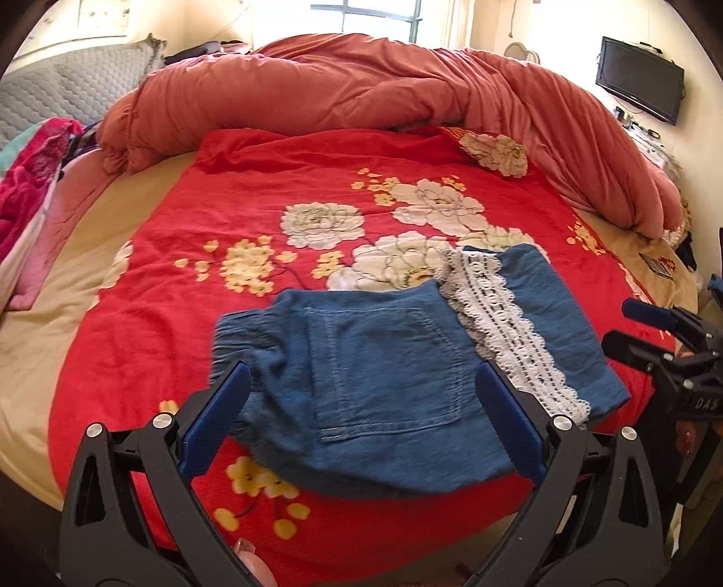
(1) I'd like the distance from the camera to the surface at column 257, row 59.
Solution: 43.3 cm
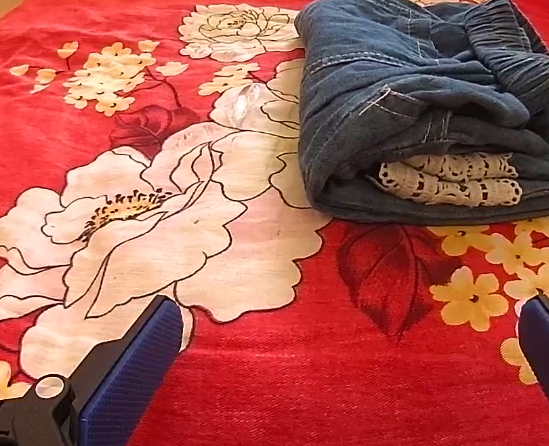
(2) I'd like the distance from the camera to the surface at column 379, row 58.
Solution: 17.1 cm
